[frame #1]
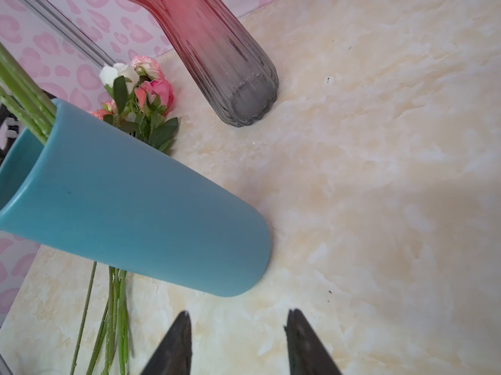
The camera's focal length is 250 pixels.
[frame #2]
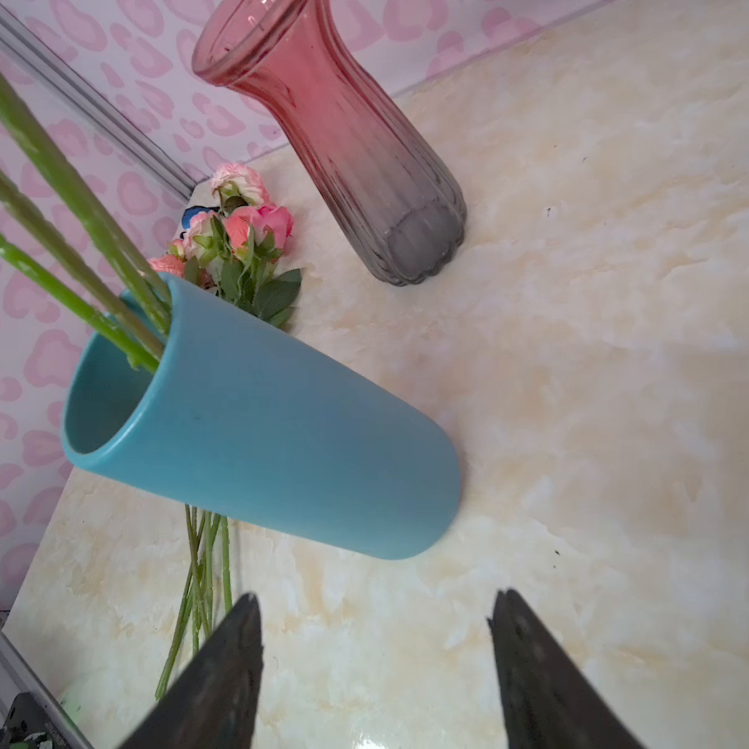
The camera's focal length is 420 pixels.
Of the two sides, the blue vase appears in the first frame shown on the left.
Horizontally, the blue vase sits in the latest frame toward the left.
